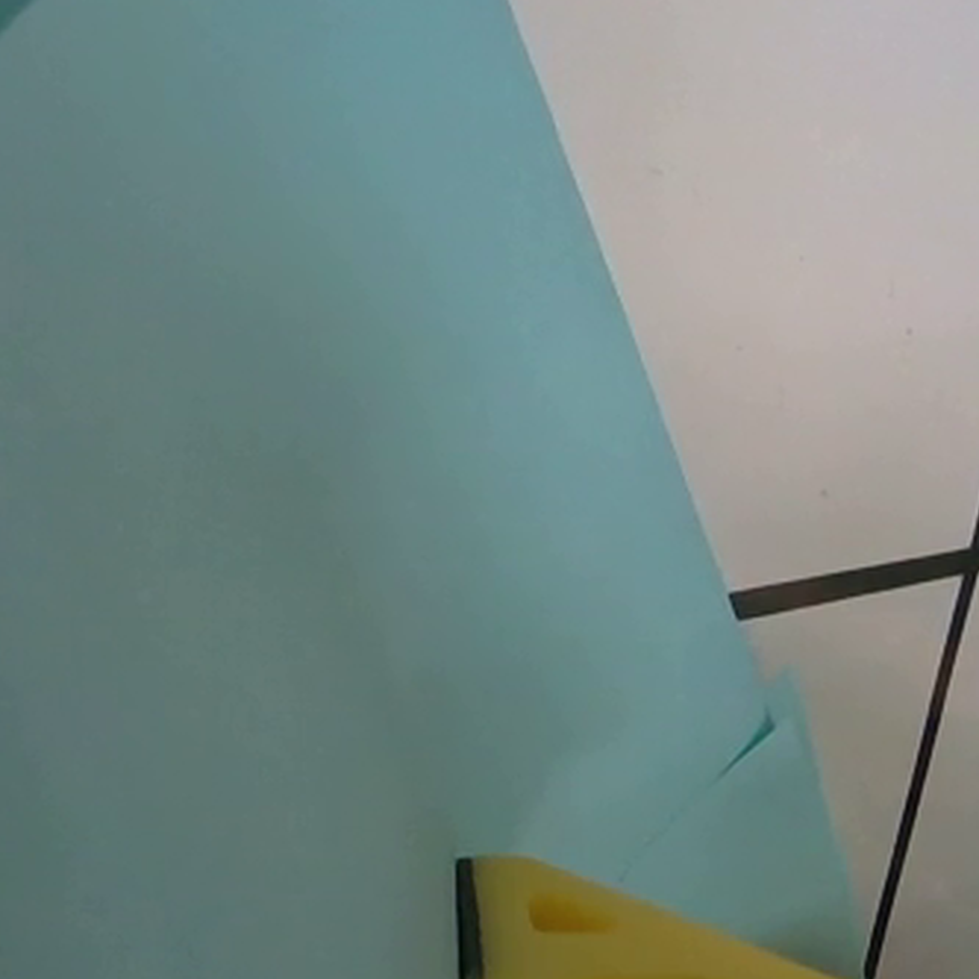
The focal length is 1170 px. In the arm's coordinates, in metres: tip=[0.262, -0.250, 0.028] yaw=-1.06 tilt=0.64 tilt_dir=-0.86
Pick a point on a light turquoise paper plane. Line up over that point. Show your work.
Light turquoise paper plane: at (233, 565)
Where the gripper would land: (352, 808)
Error right in the picture ≈ -0.009 m
Error up in the picture ≈ 0.027 m
Picture right, in the arm's axes = (cos(yaw), sin(yaw)) = (cos(-1.06), sin(-1.06)) = (0.489, -0.872)
Picture up, in the arm's axes = (-sin(yaw), cos(yaw)) = (0.872, 0.489)
Move = error right * picture right + error up * picture up = -0.009 * (0.489, -0.872) + 0.027 * (0.872, 0.489) = (0.019, 0.021) m
New position = tip + move = (0.262, -0.250) + (0.019, 0.021) = (0.281, -0.229) m
Distance to move = sqrt(0.019^2 + 0.021^2) = 0.028 m
Lined up before moving (within 0.02 m)? 0.028 >= 0.02, so no
